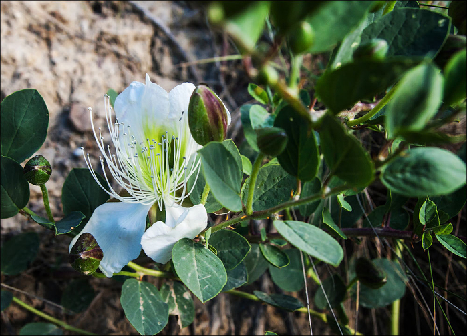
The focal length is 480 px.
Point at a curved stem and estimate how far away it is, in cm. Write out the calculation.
Position in the image: (276, 208)
Endpoints: (212, 228), (347, 187)
Span in pixels = √((347 − 212)² + (228 − 187)²) = 141 px
True span ≈ 5.3 cm
Depth = focal length × true span / span in pixels = 480 × 5.3 / 141 = 18.0 cm
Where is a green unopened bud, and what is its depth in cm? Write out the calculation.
Position in the image: (207, 116)
Endpoints: (202, 85), (211, 141)
Span in pixels = √((211 − 202)² + (141 − 85)²) = 57 px
True span ≈ 2.2 cm
Depth = focal length × true span / span in pixels = 480 × 2.2 / 57 = 18.5 cm
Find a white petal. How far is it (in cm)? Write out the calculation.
Position in the image: (117, 233)
Endpoints: (104, 274), (126, 203)
Span in pixels = √((126 − 104)² + (274 − 203)²) = 74 px
True span ≈ 3.5 cm
Depth = focal length × true span / span in pixels = 480 × 3.5 / 74 = 22.7 cm
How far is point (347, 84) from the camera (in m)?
0.141
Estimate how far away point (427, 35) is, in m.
0.175
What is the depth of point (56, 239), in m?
0.331
